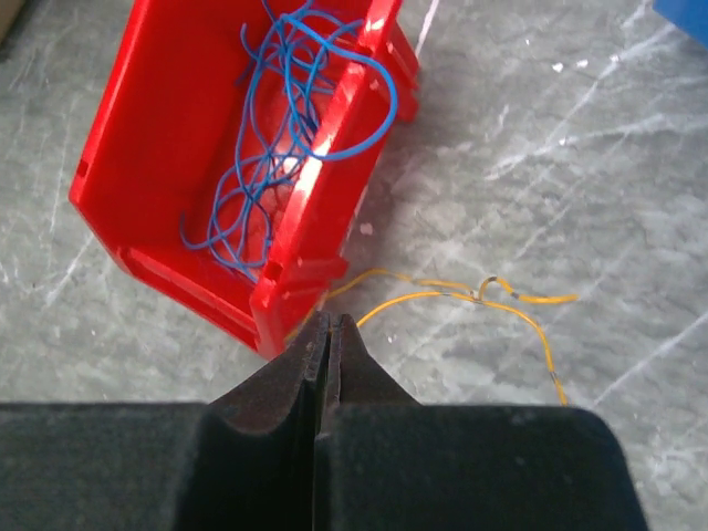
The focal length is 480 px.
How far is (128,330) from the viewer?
318 millimetres

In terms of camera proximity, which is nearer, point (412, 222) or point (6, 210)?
point (412, 222)

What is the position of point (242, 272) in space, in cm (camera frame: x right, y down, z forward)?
(-6.5, 0.4, 28.0)

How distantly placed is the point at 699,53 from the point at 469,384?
0.600ft

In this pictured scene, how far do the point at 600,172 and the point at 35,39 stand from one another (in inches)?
15.10

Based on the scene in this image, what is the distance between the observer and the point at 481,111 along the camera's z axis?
24.0 cm

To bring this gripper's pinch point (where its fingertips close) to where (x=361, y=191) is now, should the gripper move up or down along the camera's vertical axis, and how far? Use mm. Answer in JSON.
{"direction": "up", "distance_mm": 56}

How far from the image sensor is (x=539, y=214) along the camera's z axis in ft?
0.762

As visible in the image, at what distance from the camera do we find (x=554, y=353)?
231 mm

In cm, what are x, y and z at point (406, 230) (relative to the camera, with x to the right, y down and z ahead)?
(2.8, -1.8, 25.4)

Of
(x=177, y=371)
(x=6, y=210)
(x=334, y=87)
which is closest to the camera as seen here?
(x=334, y=87)

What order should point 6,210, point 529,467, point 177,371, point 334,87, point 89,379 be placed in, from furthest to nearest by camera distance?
point 6,210 → point 89,379 → point 177,371 → point 334,87 → point 529,467

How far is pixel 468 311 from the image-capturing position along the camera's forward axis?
0.801 feet

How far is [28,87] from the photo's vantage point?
34.5cm

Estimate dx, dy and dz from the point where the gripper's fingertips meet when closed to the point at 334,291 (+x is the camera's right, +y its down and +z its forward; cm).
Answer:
(-0.4, -0.4, 11.9)

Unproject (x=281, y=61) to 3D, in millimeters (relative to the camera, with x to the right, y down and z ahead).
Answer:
(-39, -109, 255)

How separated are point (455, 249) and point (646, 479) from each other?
0.450 feet

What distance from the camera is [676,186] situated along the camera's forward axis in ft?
0.699

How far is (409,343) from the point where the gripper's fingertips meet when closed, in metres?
0.114

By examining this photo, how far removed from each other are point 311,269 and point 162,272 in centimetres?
9.1

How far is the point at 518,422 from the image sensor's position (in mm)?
33

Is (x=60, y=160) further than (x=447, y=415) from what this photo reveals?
Yes

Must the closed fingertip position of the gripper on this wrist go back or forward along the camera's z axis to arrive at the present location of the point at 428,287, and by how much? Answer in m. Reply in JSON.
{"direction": "forward", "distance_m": 0.101}

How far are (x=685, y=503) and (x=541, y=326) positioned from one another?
0.098 meters

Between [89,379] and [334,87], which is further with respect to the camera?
[89,379]

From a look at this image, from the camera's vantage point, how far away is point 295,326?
231 mm

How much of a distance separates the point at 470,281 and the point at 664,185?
96 millimetres
